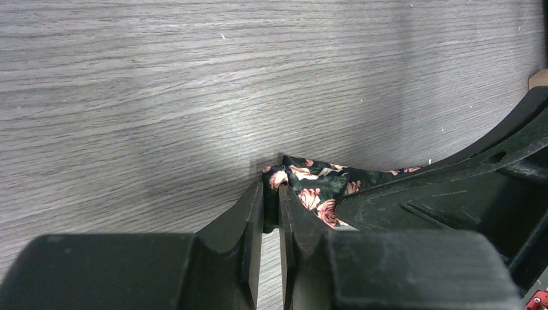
(1) What is the distance between the camera and the spot at pixel (347, 122)?
A: 8.3 centimeters B: 17.9 centimeters C: 3.9 centimeters
Solution: B
(2) How far does the camera sit from the spot at pixel (220, 142)?
A: 9.3 centimeters B: 6.2 centimeters C: 13.9 centimeters
Solution: C
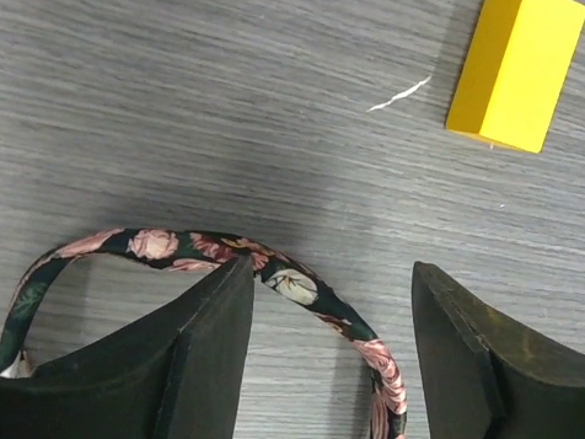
(3) What is the distance between the camera and the spot at pixel (338, 408)?
A: 39.2 centimeters B: 20.6 centimeters
Solution: B
(4) How far does the camera sit from the spot at pixel (525, 256)?
A: 30.3 centimeters B: 20.9 centimeters
Solution: B
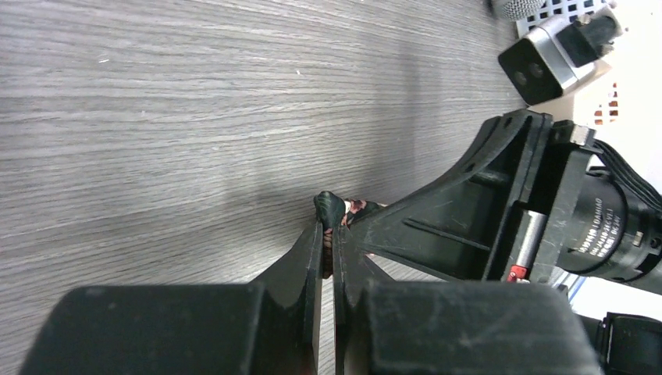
(5) What is the distance between the camera and the spot at pixel (478, 103)?
A: 54.0 centimeters B: 33.6 centimeters C: 86.9 centimeters
Solution: B
(6) How far does the camera sit from the spot at pixel (301, 125)?
A: 19.0 centimeters B: 4.4 centimeters C: 2.1 centimeters D: 9.1 centimeters
Solution: A
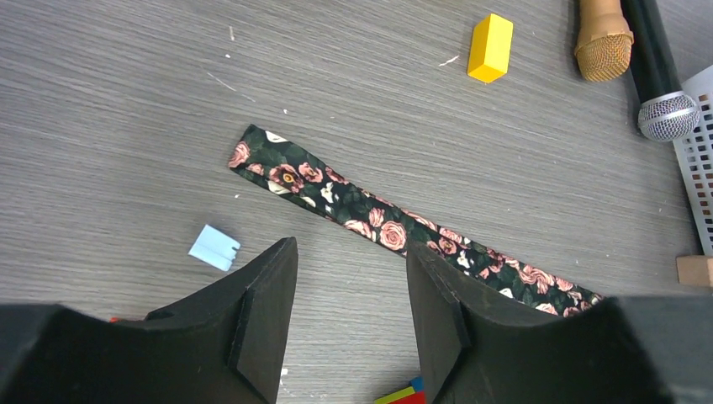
(7) What is the distance between the camera and the spot at pixel (316, 371)?
A: 26.6 centimeters B: 7.4 centimeters C: 14.1 centimeters
Solution: A
(8) How far does the camera sit from the spot at pixel (663, 162)?
A: 86.0 centimeters B: 42.0 centimeters C: 176.2 centimeters D: 361.2 centimeters
Solution: B
